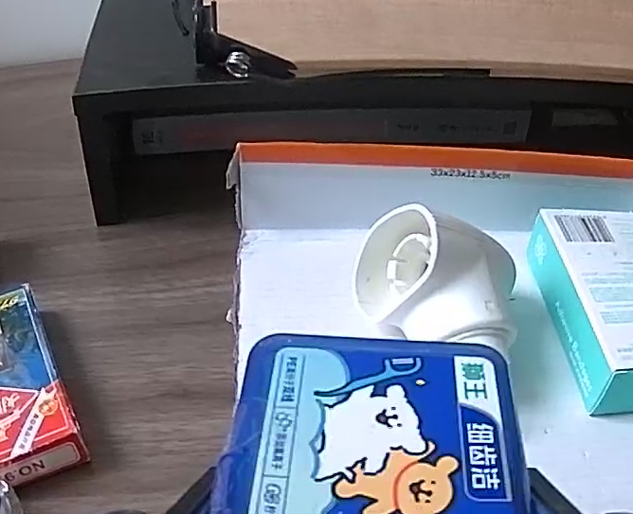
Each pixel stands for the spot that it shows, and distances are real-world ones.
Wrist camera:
- Measure the point at [20, 457] to the point at [592, 19], straight line.
- 32.2 cm
- At what distance from the camera does the point at [600, 164] appear?
- 32.8 cm
- Range to the point at [146, 227]?
- 34.8 cm
- distance the point at [488, 134] and the point at [146, 227]
- 20.7 cm
- What's the distance between the point at [600, 164] and the point at [313, 408]?
- 25.1 cm
- ok so the point at [488, 134] and the point at [592, 19], which one is further away from the camera in this shot
- The point at [488, 134]
